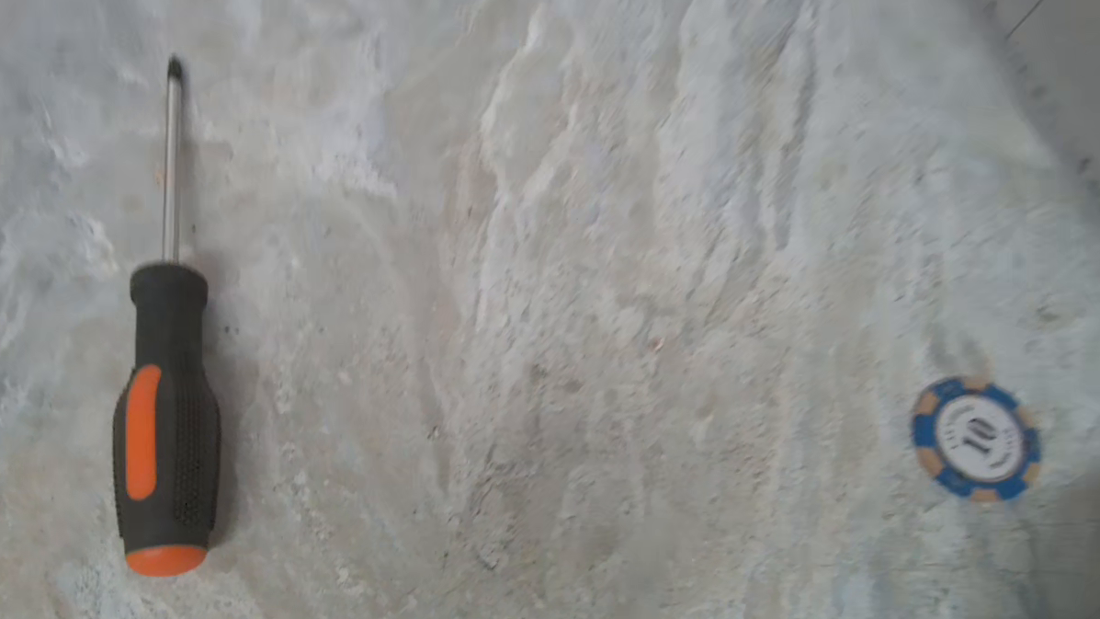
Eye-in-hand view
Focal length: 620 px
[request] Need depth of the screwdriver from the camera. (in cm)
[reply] About 18.9 centimetres from the camera.
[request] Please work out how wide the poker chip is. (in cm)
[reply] It measures about 4.2 centimetres.
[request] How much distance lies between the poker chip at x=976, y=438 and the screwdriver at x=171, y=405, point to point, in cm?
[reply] 26.3 centimetres
